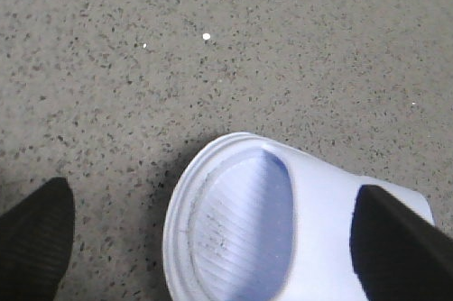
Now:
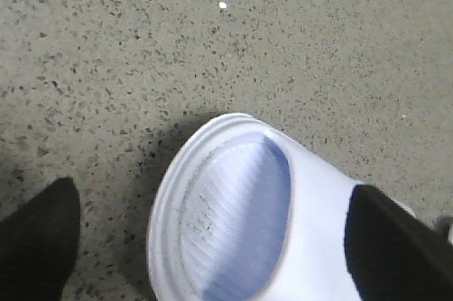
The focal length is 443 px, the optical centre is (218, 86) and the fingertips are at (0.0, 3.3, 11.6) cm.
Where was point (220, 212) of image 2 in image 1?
[232, 227]
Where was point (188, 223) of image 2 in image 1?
[199, 243]
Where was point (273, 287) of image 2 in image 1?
[288, 289]
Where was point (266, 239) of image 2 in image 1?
[284, 246]
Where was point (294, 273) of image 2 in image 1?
[307, 275]
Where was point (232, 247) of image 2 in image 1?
[250, 258]
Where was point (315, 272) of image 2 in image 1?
[328, 271]
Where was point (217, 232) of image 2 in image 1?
[231, 246]
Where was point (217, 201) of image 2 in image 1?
[227, 218]
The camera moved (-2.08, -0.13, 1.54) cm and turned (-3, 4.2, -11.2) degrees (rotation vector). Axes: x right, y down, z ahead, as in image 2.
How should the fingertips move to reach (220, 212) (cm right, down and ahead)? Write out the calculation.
Match in image 1: (232, 227)
Lens distortion: small
With the camera's turn undone = (232, 227) rotated by (3, -4.2, 11.2) degrees = (175, 199)
Parallax in x = 175 - 220 = -45 px
Pixels from centre = 175 - 218 = -43 px
Depth = (focal length * move right - pixels from centre * move ahead) / parallax = (443 * (-2.08) - (-43) * 1.54) / (-45) = (-921.44 - (-66.22)) / (-45) = -855.22 / (-45) = 19.0 cm
Right of the camera = (x - centre x) * depth / focal length = (220 - 218) * 19.0 / 443 = 0.1 cm
Down from the camera = (y - centre y) * depth / focal length = (212 - 86) * 19.0 / 443 = 5.4 cm
From the fingertips = (right, down, depth) - fingertips = (0.1, 5.4, 19.0) - (0.0, 3.3, 11.6) = (0.1, 2.1, 7.4) cm
Would closing now pinch that exact spot? no
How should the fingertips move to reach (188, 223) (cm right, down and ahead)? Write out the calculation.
Match in image 1: (199, 243)
Lens distortion: small
With the camera's turn undone = (199, 243) rotated by (3, -4.2, 11.2) degrees = (139, 209)
Parallax in x = 139 - 188 = -49 px
Pixels from centre = 139 - 218 = -79 px
Depth = (focal length * move right - pixels from centre * move ahead) / parallax = (443 * (-2.08) - (-79) * 1.54) / (-49) = (-921.44 - (-121.66)) / (-49) = -799.78 / (-49) = 16.3 cm
Right of the camera = (x - centre x) * depth / focal length = (188 - 218) * 16.3 / 443 = -1.1 cm
Down from the camera = (y - centre y) * depth / focal length = (223 - 86) * 16.3 / 443 = 5.0 cm
From the fingertips = (right, down, depth) - fingertips = (-1.1, 5.0, 16.3) - (0.0, 3.3, 11.6) = (-1.1, 1.7, 4.7) cm
Would closing now pinch that exact spot? no
